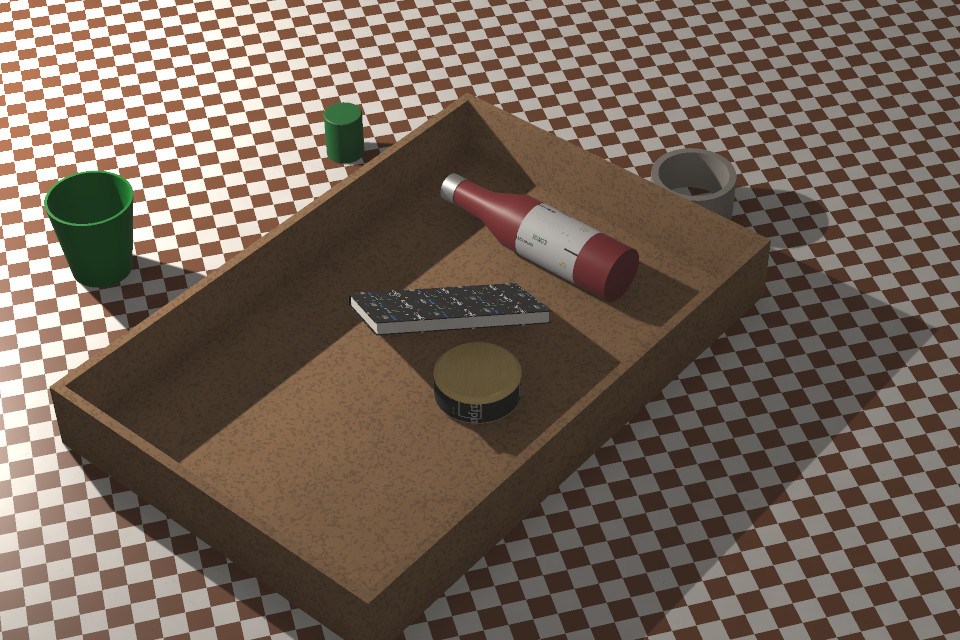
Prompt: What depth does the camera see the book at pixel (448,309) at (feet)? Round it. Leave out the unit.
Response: 6

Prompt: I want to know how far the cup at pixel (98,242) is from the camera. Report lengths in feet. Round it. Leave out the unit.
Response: 6

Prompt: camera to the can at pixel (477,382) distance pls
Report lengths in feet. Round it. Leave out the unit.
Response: 6

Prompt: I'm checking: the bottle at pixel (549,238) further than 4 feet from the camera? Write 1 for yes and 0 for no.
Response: 1

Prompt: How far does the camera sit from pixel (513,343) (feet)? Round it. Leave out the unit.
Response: 6

